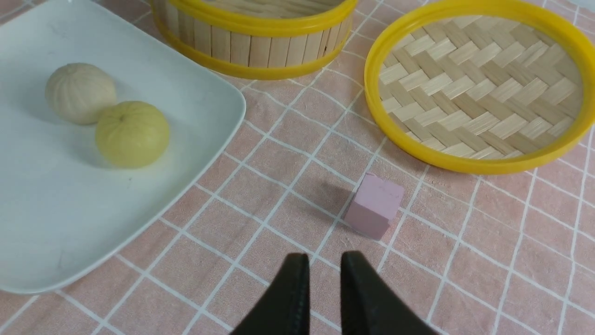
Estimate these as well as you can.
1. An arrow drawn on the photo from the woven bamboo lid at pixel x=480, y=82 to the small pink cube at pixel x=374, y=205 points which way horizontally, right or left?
Left
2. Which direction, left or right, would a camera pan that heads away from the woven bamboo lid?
Left
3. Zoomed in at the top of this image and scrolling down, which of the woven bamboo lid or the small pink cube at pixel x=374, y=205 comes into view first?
The woven bamboo lid
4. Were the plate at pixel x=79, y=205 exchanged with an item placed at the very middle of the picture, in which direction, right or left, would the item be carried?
Left
